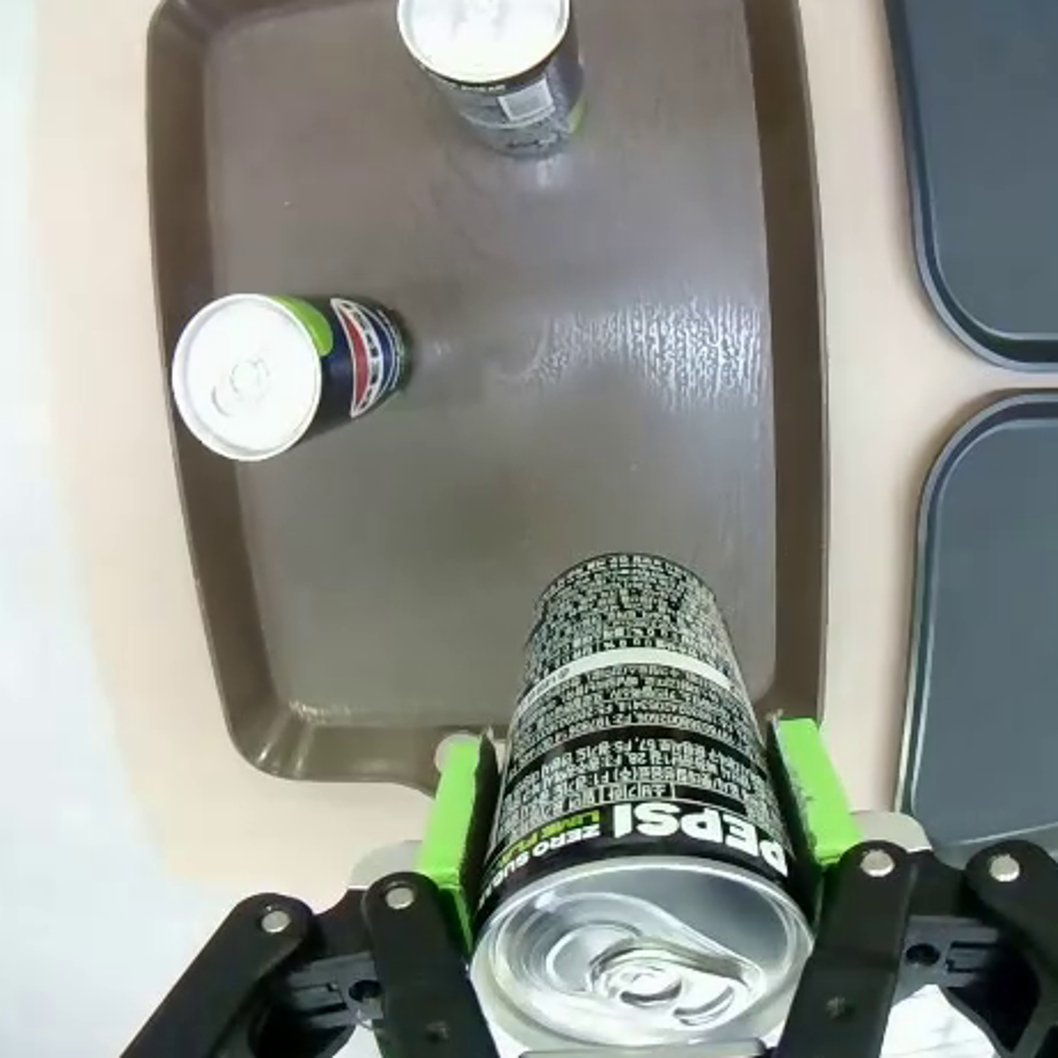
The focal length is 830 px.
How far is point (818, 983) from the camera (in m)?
0.08
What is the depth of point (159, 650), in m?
0.40
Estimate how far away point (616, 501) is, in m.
0.37
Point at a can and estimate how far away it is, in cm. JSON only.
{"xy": [643, 921], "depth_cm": 10.4}
